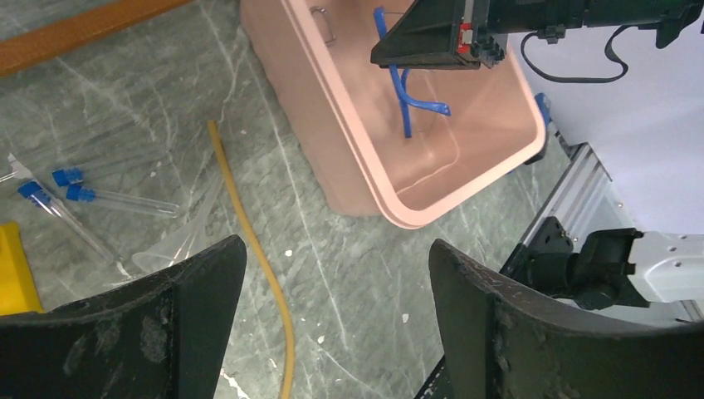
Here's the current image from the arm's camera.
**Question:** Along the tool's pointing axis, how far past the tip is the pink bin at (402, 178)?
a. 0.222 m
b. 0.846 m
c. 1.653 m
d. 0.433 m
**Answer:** a

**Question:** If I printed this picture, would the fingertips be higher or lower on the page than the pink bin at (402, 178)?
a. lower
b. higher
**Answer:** a

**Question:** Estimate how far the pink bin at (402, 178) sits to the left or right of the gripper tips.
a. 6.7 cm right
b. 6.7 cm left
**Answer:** a

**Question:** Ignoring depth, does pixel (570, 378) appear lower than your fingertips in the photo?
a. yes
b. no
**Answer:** a

